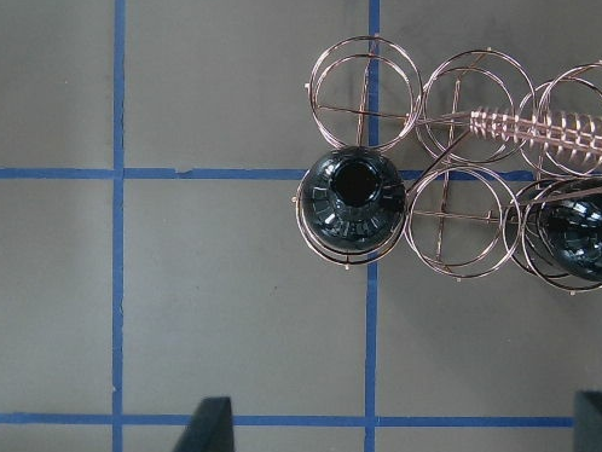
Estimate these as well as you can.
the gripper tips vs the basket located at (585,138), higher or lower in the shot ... lower
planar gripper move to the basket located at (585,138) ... 3.0 inches to the right and 3.0 inches up
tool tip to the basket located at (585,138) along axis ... 2.5 inches
